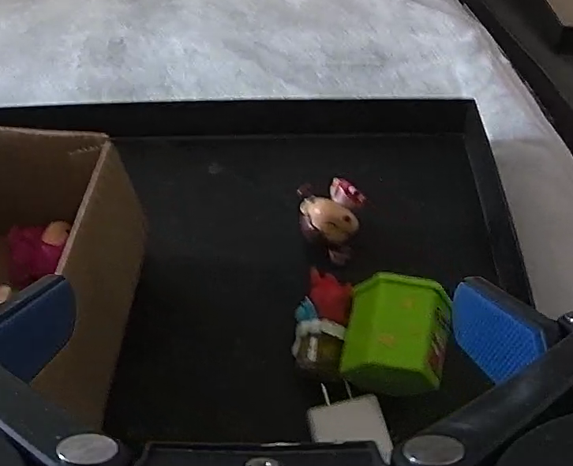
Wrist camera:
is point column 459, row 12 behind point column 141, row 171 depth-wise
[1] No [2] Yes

[2] Yes

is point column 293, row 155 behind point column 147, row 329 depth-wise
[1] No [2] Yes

[2] Yes

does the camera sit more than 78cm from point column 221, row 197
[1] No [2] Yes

[1] No

